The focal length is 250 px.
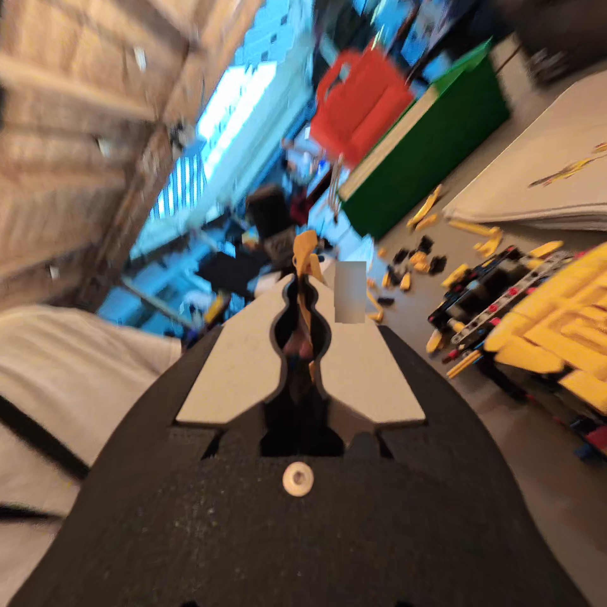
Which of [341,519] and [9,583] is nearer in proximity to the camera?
[341,519]

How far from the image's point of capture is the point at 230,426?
2.48 inches

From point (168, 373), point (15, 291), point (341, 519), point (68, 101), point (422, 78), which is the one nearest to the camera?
point (341, 519)

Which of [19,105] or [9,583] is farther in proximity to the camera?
[19,105]

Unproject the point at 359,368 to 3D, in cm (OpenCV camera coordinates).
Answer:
(1.7, 2.0, 7.8)

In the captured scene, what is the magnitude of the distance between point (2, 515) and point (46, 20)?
4.111 metres

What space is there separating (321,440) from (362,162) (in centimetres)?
58.7

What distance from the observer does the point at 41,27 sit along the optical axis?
2.352 m

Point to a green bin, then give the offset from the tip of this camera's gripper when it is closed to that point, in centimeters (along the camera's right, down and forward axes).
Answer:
(437,148), offset (21.3, -23.2, 25.3)

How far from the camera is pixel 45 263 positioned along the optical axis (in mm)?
4188

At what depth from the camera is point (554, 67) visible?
0.330 metres

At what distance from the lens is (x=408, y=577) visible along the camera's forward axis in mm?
38

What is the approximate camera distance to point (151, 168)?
4649 mm

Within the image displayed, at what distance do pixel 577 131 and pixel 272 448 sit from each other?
452 millimetres

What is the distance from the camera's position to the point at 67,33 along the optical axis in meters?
2.552

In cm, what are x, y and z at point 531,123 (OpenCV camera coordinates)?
(29.1, -23.0, 32.6)

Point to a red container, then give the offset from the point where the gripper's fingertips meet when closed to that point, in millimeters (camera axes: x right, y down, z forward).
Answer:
[358, 105], offset (180, -638, 686)

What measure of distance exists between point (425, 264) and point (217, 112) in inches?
237.98

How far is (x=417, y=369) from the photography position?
0.255 ft
